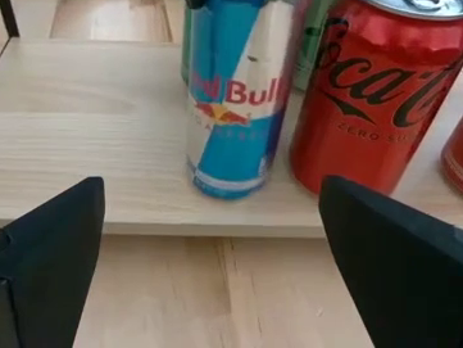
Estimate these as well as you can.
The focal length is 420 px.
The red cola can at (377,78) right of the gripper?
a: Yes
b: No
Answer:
a
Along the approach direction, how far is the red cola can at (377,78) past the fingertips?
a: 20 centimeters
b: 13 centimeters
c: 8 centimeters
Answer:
c
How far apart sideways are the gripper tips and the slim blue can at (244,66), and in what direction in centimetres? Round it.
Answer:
right by 2 centimeters
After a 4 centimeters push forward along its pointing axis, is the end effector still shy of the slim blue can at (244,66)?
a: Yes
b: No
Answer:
a
